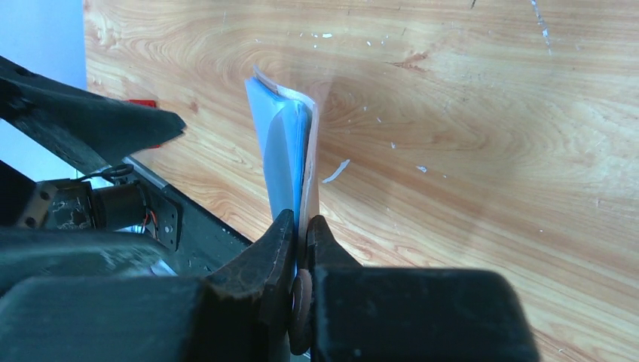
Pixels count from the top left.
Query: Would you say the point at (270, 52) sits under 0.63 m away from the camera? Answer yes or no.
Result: Yes.
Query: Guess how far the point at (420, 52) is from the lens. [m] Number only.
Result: 0.207
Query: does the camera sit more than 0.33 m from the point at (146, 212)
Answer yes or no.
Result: Yes.
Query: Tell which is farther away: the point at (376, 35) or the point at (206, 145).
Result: point at (206, 145)
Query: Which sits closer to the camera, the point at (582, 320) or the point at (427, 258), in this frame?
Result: point at (582, 320)
